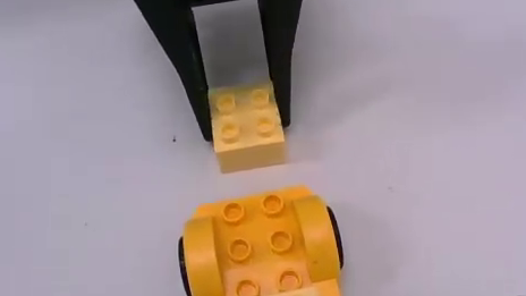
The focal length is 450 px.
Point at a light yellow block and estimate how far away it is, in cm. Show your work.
Location: (247, 129)
Opposite edges: (242, 87), (252, 168)
Apparent size = sqrt((252 - 242)**2 + (168 - 87)**2) = 82 px
True size ~ 3.9 cm
Depth = focal length * true size / apparent size = 450 * 3.9 / 82 = 21.4 cm
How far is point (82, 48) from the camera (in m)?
0.259
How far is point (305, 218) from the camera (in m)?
0.167
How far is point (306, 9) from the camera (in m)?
0.272
